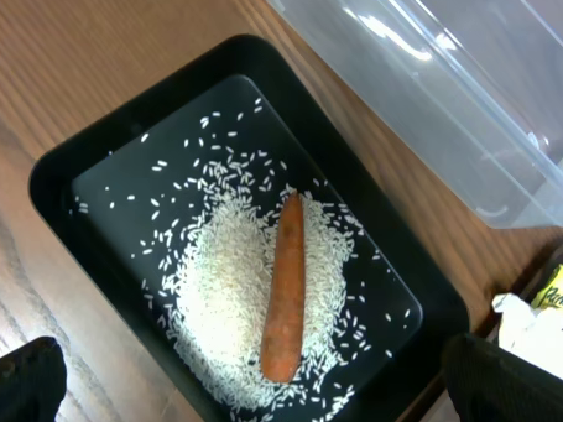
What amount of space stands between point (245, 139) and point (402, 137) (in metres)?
0.135

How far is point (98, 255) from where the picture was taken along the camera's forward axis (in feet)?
0.851

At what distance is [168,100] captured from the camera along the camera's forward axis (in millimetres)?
270

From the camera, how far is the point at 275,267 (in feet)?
0.921

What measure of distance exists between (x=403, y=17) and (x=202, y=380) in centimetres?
26.3

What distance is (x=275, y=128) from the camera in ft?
1.016

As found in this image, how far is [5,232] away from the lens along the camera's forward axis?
247mm

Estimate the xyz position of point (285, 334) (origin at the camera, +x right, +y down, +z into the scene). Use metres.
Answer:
(0.002, 0.081, 0.263)

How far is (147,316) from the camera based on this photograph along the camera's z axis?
265mm

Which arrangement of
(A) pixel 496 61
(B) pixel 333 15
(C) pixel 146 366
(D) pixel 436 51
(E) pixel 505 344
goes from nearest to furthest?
(D) pixel 436 51
(C) pixel 146 366
(B) pixel 333 15
(E) pixel 505 344
(A) pixel 496 61

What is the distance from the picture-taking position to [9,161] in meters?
0.254

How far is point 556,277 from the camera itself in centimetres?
34.1

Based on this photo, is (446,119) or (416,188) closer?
(446,119)

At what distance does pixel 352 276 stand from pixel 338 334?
0.147 ft

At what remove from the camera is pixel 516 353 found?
1.077 feet

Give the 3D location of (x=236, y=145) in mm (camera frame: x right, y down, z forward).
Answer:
(-34, -49, 299)

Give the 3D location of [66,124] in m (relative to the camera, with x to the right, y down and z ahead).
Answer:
(-0.149, -0.060, 0.267)

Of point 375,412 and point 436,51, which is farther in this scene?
point 375,412

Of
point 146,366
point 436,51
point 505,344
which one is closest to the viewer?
point 436,51

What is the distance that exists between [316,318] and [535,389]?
9.35 inches

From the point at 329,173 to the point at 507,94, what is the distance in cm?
20.3

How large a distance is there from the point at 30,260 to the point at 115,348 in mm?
80
